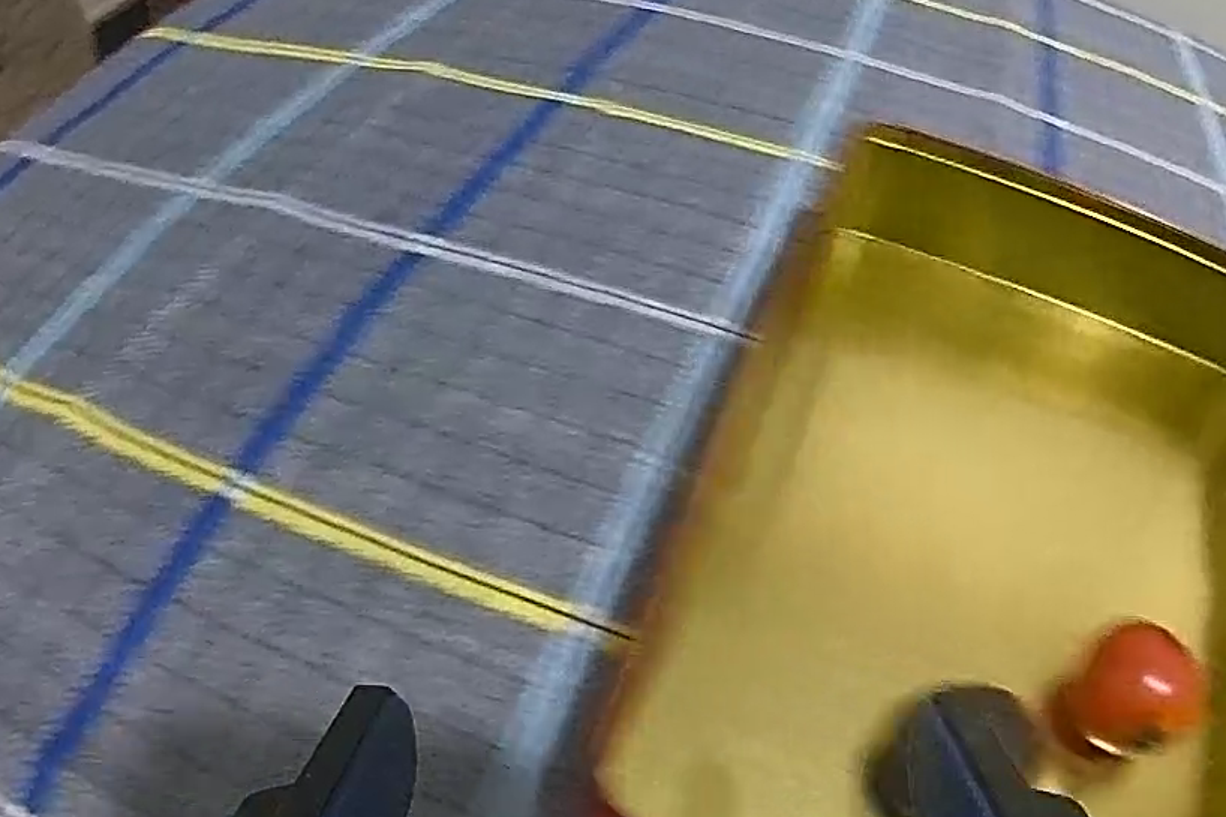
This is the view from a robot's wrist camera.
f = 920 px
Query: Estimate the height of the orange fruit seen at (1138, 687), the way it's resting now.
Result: 0.029 metres
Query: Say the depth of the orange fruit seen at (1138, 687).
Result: 0.184 metres
